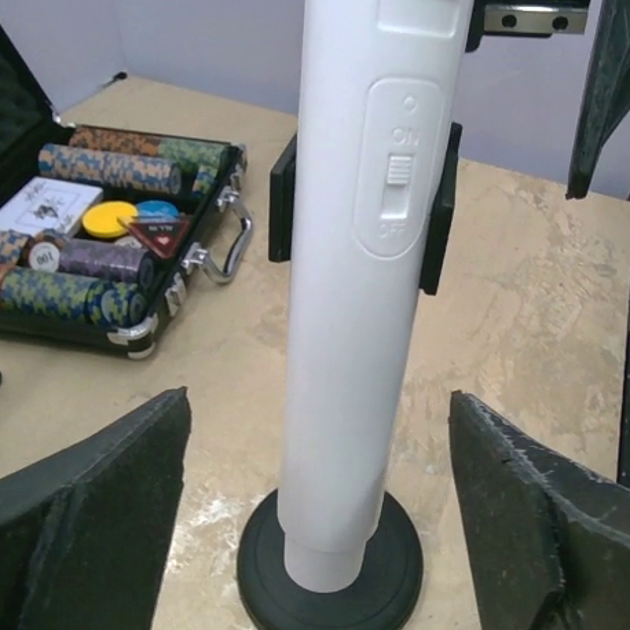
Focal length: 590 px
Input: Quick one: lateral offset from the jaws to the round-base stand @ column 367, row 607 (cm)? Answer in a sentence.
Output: The lateral offset of the round-base stand @ column 367, row 607 from the gripper fingertips is 1.8 centimetres to the right.
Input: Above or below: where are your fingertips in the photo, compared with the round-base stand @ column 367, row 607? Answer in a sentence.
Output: In the photo, the fingertips are above the round-base stand @ column 367, row 607.
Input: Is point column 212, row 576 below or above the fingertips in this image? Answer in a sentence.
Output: In the image, point column 212, row 576 is below the fingertips.
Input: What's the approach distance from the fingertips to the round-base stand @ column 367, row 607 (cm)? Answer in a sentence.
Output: Only counting the approach direction, the round-base stand @ column 367, row 607 is forward of the fingertip plane by 1.3 centimetres.
